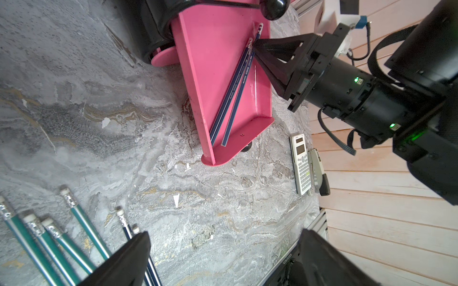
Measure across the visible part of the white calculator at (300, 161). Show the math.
Actual size ≈ 17.0 cm
Opposite edges: (297, 135), (305, 193)
Size in pixels = √((305 − 297)² + (193 − 135)²) = 59 px
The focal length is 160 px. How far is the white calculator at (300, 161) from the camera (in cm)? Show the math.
Distance = focal length × actual size / size in pixels = 160 × 17.0 / 59 = 46.1 cm
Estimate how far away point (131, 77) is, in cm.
20.7
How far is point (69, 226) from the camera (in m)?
0.16
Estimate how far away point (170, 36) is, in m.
0.17
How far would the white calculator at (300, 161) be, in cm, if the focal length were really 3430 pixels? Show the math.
Distance = focal length × actual size / size in pixels = 3430 × 17.0 / 59 = 988.3 cm
